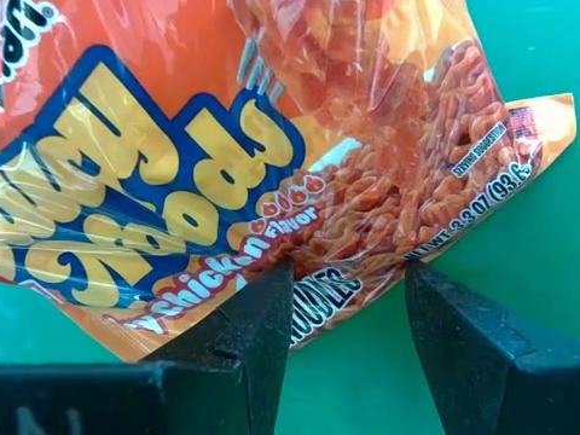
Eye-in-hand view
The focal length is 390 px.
How far away does the surface at x=255, y=323 sit from the point where this was shot? No need to be exact. Use a full sentence. The surface at x=255, y=323 appears at a camera distance of 3 inches.
What's the spatial distance between the surface at x=138, y=103 and the surface at x=255, y=323? No need to be exact. Use a full sentence. The real-world distance between the surface at x=138, y=103 and the surface at x=255, y=323 is approximately 2 inches.
is the camera less than 2 inches away from the surface at x=320, y=127 Nope
Estimate depth: the surface at x=267, y=28. No need to be exact. Use a full sentence. Measured from the camera, the surface at x=267, y=28 is 3 inches away.
Which of the surface at x=296, y=313 or the surface at x=138, y=103 is the shorter distance from the camera? Use a full sentence. Of the surface at x=138, y=103 and the surface at x=296, y=313, the one nearer the lens is the surface at x=138, y=103.
Give the depth of the surface at x=545, y=230 relative to the camera. No need to be exact. Use a full sentence. Measured from the camera, the surface at x=545, y=230 is 4 inches away.
Is the surface at x=79, y=106 in excess of 8.7 inches from the lens? Nope
